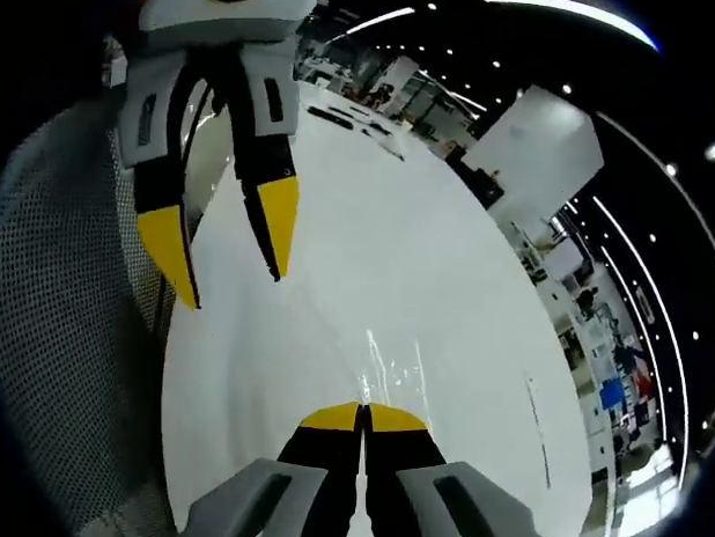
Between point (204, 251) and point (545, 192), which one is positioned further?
point (545, 192)

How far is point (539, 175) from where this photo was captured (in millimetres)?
1839

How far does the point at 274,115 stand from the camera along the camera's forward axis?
99 millimetres

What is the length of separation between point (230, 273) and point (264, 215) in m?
0.129

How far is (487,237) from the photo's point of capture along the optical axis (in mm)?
832

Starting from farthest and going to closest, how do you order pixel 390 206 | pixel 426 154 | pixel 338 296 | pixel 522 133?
1. pixel 522 133
2. pixel 426 154
3. pixel 390 206
4. pixel 338 296

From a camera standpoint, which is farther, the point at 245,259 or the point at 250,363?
the point at 245,259

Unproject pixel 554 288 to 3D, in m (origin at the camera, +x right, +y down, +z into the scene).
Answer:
(1.741, 0.150, 1.638)

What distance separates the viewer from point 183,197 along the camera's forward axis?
0.269 feet

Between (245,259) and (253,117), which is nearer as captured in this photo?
(253,117)

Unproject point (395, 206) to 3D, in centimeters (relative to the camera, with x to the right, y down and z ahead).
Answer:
(7.8, -12.9, 49.4)

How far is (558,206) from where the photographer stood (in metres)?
1.963

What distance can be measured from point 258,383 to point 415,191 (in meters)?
0.620

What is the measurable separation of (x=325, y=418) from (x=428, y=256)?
15.52 inches

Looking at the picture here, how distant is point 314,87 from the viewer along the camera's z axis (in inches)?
39.89

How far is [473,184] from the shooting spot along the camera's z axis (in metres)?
2.179

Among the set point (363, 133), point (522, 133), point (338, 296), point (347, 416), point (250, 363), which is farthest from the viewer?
point (522, 133)

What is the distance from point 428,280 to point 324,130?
0.494 m

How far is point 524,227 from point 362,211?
2.388m

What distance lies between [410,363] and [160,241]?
0.258 m

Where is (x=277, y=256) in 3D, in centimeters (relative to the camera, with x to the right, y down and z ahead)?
(-3.9, -0.6, 11.5)

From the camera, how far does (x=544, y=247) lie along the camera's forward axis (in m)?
1.863

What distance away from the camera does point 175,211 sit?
0.081 m
